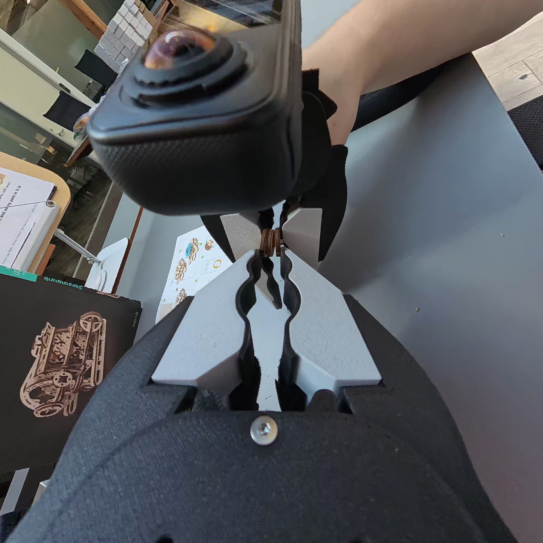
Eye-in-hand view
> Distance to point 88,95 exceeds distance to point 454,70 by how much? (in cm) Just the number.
410.4
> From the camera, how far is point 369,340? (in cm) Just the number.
7.5
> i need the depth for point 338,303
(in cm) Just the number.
9.1
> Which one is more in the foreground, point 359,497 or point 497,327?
point 359,497
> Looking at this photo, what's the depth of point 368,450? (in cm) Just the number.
4.7
